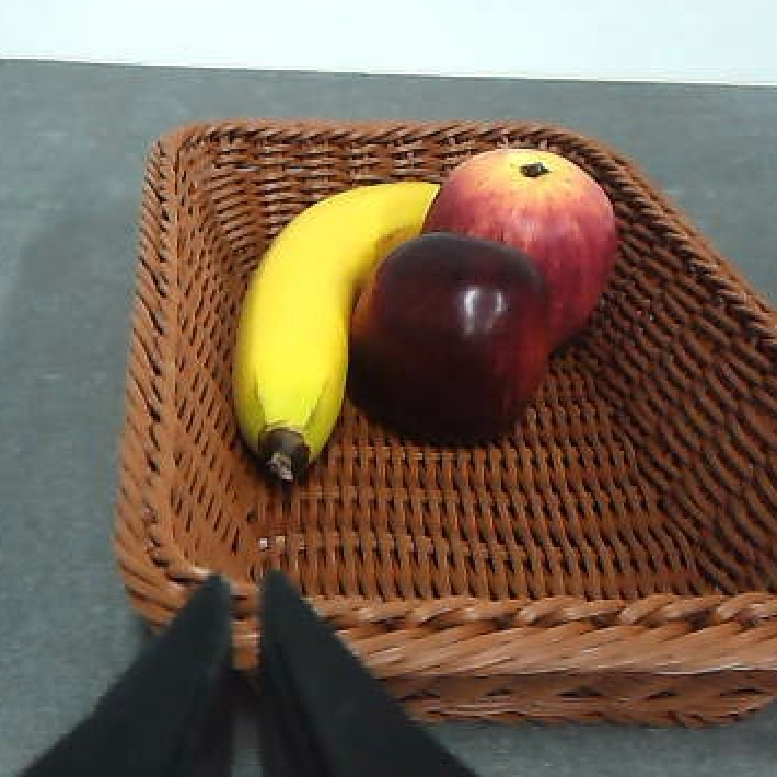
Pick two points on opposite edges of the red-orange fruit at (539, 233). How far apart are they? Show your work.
Real size: about 6.6 cm
Edges: (467, 165), (600, 291)
Size in pixels = sqrt((600 - 467)^2 + (291 - 165)^2) = 183 px
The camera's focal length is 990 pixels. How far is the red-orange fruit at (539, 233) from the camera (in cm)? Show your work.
Depth = focal length * real size / size in pixels = 990 * 6.6 / 183 = 35.7 cm
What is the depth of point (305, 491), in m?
0.313
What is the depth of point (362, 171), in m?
0.436
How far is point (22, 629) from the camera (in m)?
0.275
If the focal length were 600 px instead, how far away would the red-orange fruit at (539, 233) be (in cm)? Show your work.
Depth = focal length * real size / size in pixels = 600 * 6.6 / 183 = 21.6 cm
